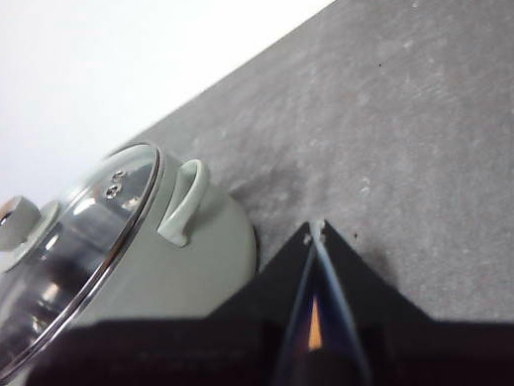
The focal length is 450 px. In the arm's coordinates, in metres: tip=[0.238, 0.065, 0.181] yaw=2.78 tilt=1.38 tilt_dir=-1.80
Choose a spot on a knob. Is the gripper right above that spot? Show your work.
Knob: pixel (18, 216)
Where the gripper would land: below the picture
Error right in the picture ≈ -0.275 m
Error up in the picture ≈ 0.162 m
Picture right, in the arm's axes = (cos(yaw), sin(yaw)) = (cos(2.78), sin(2.78)) = (-0.935, 0.354)
Picture up, in the arm's axes = (-sin(yaw), cos(yaw)) = (-0.354, -0.935)
Move = error right * picture right + error up * picture up = -0.275 * (-0.935, 0.354) + 0.162 * (-0.354, -0.935) = (0.200, -0.249) m
Goal = tip + move = (0.238, 0.065) + (0.200, -0.249) = (0.438, -0.184) m
Distance to move = sqrt(0.200^2 + (-0.249)^2) = 0.319 m
Lined up (within 0.02 m)? 0.319 >= 0.02, so no
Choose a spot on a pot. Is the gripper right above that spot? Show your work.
Pot: pixel (146, 241)
Where the gripper would land: below the picture
Error right in the picture ≈ -0.181 m
Error up in the picture ≈ 0.130 m
Picture right, in the arm's axes = (cos(yaw), sin(yaw)) = (cos(2.78), sin(2.78)) = (-0.935, 0.354)
Picture up, in the arm's axes = (-sin(yaw), cos(yaw)) = (-0.354, -0.935)
Move = error right * picture right + error up * picture up = -0.181 * (-0.935, 0.354) + 0.130 * (-0.354, -0.935) = (0.123, -0.186) m
Goal = tip + move = (0.238, 0.065) + (0.123, -0.186) = (0.361, -0.121) m
Distance to move = sqrt(0.123^2 + (-0.186)^2) = 0.223 m
Lined up (within 0.02 m)? 0.223 >= 0.02, so no
